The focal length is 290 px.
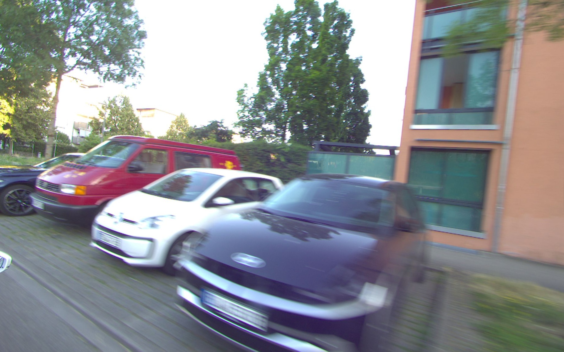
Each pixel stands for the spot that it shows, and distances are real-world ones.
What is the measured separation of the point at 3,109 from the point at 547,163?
150ft

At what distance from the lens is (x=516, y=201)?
24.4 feet

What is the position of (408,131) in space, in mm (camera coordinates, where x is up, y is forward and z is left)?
(1553, 8878, -3822)

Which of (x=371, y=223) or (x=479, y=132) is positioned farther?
(x=479, y=132)

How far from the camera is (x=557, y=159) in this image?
23.2 feet

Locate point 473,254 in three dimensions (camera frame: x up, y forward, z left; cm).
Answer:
(-167, 711, -466)

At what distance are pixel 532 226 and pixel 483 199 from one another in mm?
1206

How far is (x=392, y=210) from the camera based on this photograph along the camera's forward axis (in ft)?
9.94

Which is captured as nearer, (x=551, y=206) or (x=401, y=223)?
(x=401, y=223)

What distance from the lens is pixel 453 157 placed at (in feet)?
27.7

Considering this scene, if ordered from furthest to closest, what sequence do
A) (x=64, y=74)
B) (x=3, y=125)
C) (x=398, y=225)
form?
1. (x=3, y=125)
2. (x=64, y=74)
3. (x=398, y=225)

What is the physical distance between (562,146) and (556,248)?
93.8 inches

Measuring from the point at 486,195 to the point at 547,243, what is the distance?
5.46ft

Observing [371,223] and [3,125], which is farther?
[3,125]

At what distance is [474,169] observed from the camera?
8196mm

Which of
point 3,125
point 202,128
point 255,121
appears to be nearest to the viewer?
point 255,121

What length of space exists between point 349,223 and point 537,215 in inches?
285

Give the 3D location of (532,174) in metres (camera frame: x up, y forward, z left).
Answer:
(0.22, 7.32, -6.30)

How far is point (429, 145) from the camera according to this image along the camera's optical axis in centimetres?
854

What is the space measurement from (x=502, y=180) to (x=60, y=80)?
13.3 m

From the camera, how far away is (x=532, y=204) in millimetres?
7282

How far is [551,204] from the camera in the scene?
709 cm

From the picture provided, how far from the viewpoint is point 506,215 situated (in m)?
7.55
